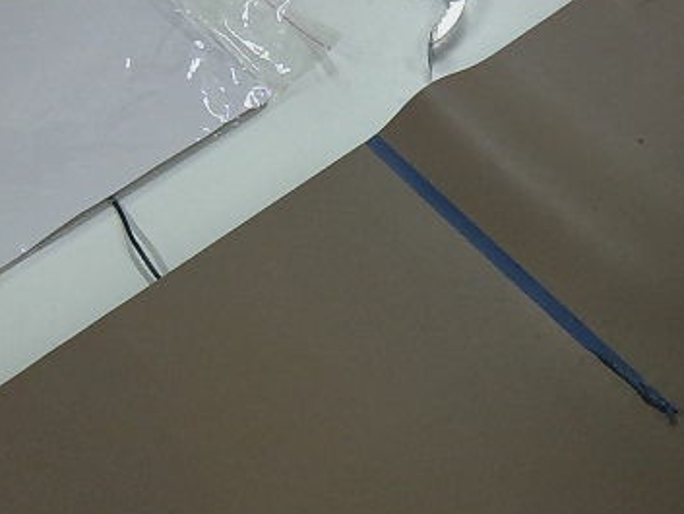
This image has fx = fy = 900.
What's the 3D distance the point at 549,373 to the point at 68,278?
Roughly 37.6 centimetres.

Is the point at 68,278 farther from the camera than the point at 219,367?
Yes.

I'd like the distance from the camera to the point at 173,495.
Roughly 46.5 centimetres.

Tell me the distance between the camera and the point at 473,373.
Roughly 47.8 centimetres.

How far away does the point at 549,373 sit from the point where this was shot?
Roughly 47.1 centimetres.

